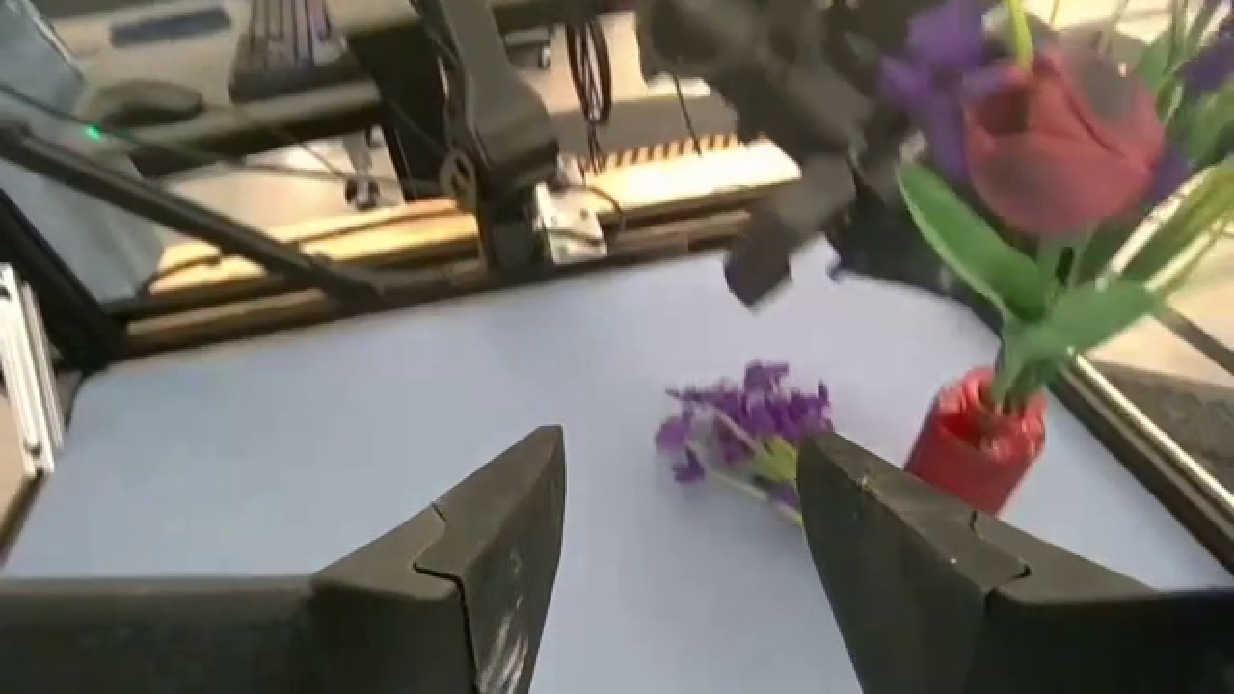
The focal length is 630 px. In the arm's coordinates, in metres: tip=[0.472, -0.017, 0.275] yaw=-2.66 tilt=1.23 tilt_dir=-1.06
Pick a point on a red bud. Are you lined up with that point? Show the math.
Red bud: pixel (1053, 126)
Where the gripper would land if it went straight down: below the image
Error right in the image ≈ 0.115 m
Error up in the image ≈ 0.109 m
Image right, in the arm's axes = (cos(yaw), sin(yaw)) = (cos(-2.66), sin(-2.66)) = (-0.886, -0.463)
Image up, in the arm's axes = (-sin(yaw), cos(yaw)) = (0.463, -0.886)
Move = error right × image right + error up × image up = 0.115 × (-0.886, -0.463) + 0.109 × (0.463, -0.886) = (-0.051, -0.150) m
Goal = tip + move = (0.472, -0.017) + (-0.051, -0.150) = (0.421, -0.167) m
Length of the move = √((-0.051)² + (-0.150)²) = 0.158 m
Lined up (within 0.02 m)? 0.158 ≥ 0.02, so no
